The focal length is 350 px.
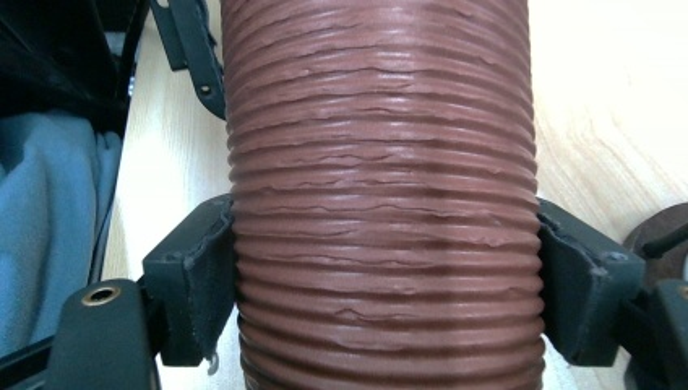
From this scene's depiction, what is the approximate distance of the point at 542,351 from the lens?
66 millimetres

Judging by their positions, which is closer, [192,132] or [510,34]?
[510,34]

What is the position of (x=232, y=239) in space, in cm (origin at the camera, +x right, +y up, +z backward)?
(-2.5, -1.0, -7.9)

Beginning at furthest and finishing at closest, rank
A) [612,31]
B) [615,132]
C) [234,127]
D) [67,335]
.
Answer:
[612,31] → [615,132] → [234,127] → [67,335]

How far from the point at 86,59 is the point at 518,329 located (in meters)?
0.366

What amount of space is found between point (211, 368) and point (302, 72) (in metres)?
0.161

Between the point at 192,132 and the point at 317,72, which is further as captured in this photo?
the point at 192,132

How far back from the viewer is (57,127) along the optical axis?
0.806 ft

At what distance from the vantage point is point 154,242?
207 mm

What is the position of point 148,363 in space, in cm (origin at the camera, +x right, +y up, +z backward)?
(-2.7, -2.3, -4.8)

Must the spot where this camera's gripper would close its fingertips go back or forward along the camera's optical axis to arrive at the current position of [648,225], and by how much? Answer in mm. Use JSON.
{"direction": "forward", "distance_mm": 65}

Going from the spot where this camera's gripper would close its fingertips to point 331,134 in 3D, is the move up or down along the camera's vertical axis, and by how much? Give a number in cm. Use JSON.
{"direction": "up", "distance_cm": 1.7}

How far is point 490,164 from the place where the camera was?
6.2 centimetres

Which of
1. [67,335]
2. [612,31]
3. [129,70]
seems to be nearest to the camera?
[67,335]

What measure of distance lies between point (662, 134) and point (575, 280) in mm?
215

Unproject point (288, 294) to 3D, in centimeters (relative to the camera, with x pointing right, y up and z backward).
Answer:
(-1.0, -1.8, -6.2)

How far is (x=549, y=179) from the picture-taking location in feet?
0.672

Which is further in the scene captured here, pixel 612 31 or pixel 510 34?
pixel 612 31

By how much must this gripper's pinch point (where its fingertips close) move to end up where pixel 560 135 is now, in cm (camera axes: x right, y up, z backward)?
(12.7, 4.3, -10.6)

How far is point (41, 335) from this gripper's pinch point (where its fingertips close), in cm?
16.7

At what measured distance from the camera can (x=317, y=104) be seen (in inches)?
2.38

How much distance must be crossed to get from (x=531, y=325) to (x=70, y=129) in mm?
312

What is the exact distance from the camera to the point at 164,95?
0.266m

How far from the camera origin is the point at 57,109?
0.886ft

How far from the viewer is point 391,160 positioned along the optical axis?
2.26 inches

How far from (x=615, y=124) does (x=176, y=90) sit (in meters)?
0.304

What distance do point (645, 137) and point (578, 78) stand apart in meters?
0.056
